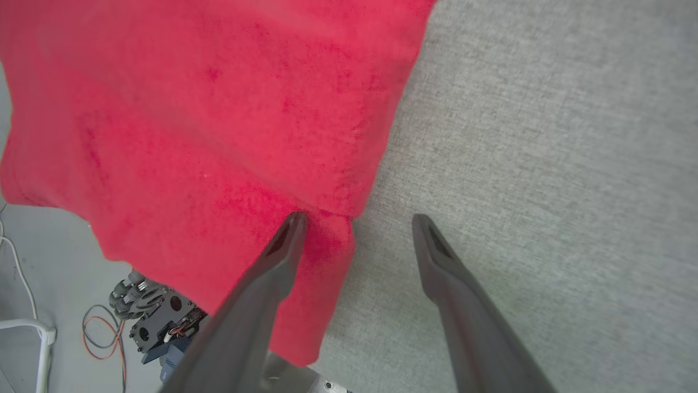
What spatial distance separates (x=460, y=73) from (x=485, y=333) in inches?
3.44

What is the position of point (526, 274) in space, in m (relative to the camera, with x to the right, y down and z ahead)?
(0.069, 0.031, 0.102)

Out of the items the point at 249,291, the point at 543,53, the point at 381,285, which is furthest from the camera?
the point at 381,285

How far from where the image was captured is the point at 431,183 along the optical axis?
0.108 meters

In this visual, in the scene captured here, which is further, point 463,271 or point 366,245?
point 366,245

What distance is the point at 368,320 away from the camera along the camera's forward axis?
12.8 cm

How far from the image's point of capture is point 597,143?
0.090 metres

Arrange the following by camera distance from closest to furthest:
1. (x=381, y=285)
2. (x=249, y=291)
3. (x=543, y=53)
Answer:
1. (x=249, y=291)
2. (x=543, y=53)
3. (x=381, y=285)

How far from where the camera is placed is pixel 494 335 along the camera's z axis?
0.061 meters

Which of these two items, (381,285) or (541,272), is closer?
(541,272)

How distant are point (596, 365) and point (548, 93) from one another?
106 mm

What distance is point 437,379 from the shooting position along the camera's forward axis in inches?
4.76

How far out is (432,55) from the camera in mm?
102

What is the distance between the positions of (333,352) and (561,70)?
15.7cm

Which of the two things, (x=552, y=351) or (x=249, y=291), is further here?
(x=552, y=351)

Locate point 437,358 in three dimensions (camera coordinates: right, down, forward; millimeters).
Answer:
(40, 74, 120)

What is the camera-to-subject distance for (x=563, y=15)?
89 millimetres

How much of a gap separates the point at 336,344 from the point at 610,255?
12.2cm

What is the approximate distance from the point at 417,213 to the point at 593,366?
0.091 metres

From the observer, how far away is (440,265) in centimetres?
8.0

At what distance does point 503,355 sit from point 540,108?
0.083 metres

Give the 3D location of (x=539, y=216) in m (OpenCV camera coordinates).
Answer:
(0.071, 0.009, 0.098)

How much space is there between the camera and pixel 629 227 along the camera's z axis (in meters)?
0.090
